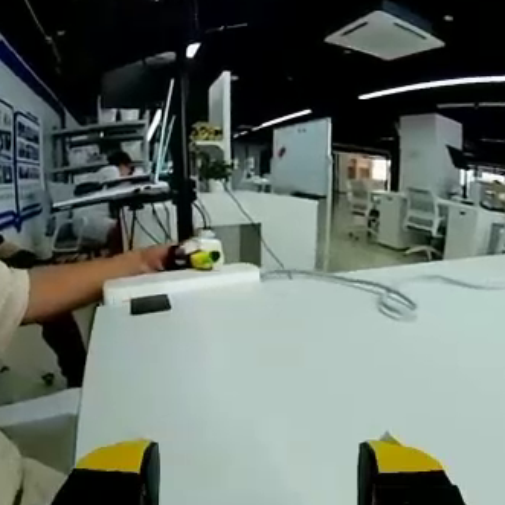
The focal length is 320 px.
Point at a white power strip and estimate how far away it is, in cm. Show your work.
Location: (165, 283)
Edges: (104, 293), (258, 271)
Span in the image = √((258 - 104)² + (293 - 271)²) = 156 px
Actual span ≈ 22.2 cm
Depth = focal length · actual span / span in the image = 320 · 22.2 / 156 = 45.5 cm
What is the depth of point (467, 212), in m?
2.861
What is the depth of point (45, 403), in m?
0.325
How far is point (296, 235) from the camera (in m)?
2.017
